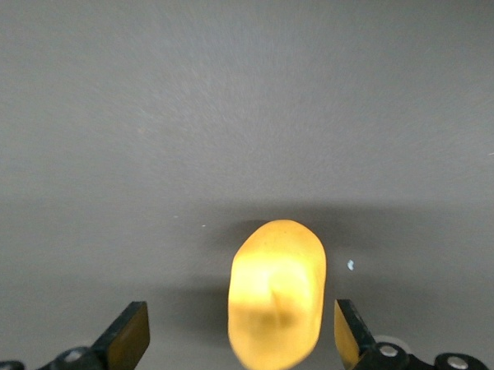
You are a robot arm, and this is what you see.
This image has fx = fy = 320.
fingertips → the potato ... 22 mm
